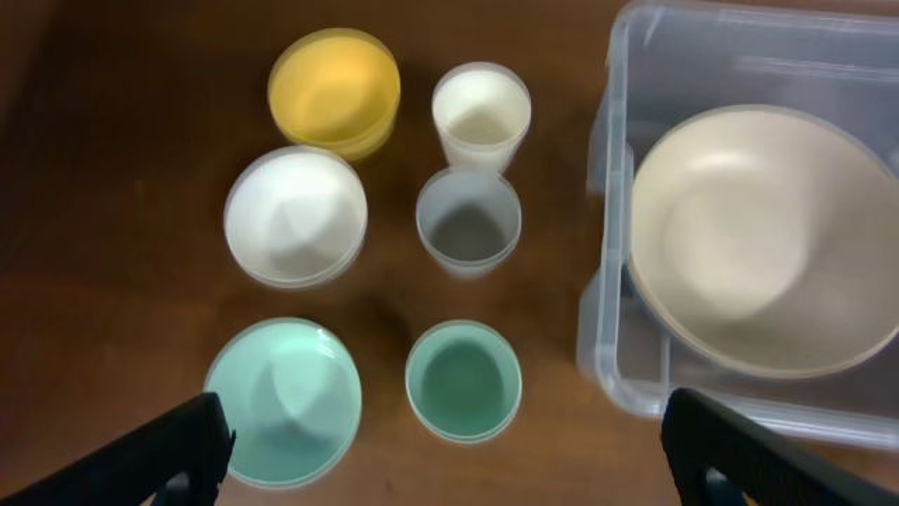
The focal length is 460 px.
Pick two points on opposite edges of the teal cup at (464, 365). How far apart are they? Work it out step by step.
Actual span ≈ 8.0 cm
Opposite edges: (464, 321), (464, 443)
Span in the image = 443 − 321 = 122 px
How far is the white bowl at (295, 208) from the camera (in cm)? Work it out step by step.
Actual span ≈ 11.9 cm
Opposite edges: (225, 217), (365, 217)
Span in the image = 365 − 225 = 140 px
Depth = focal length × actual span ÷ span in the image = 460 × 11.9 ÷ 140 = 39.1 cm
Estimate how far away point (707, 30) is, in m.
0.320
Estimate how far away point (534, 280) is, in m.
0.410
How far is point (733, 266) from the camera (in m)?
0.379
